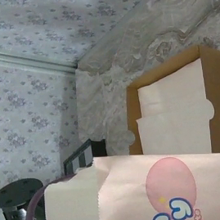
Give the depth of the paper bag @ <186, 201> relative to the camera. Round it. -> 22 cm
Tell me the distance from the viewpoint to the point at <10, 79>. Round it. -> 100 cm
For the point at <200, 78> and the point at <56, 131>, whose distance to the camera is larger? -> the point at <56, 131>
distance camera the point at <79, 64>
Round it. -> 102 cm
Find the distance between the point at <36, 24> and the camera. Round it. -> 86 cm
